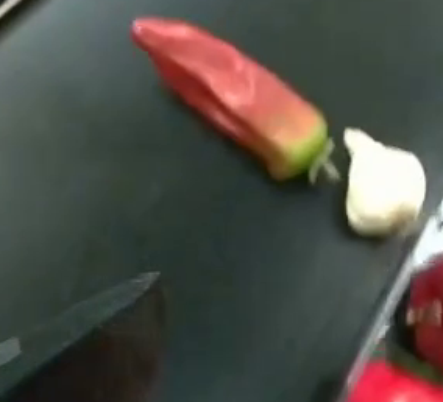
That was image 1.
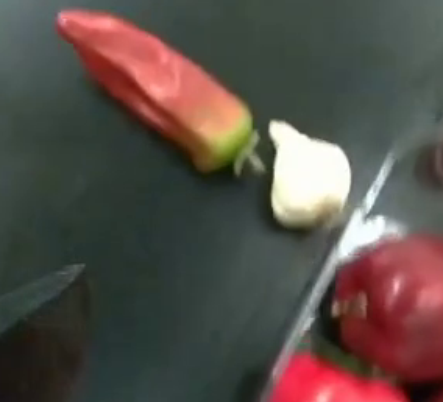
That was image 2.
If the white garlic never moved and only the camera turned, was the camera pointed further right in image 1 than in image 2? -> no
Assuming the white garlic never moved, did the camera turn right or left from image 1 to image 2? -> right
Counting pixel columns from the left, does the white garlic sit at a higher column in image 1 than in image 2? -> yes
